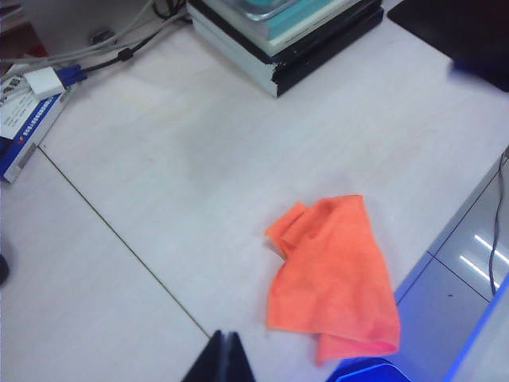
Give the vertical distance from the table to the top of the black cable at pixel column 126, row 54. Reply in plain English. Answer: It reaches 1.0 in.
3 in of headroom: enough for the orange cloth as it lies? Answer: Yes.
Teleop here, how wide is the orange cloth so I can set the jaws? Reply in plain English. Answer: Around 5.7 in across.
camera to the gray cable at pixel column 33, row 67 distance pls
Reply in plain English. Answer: Maybe 21.3 in.
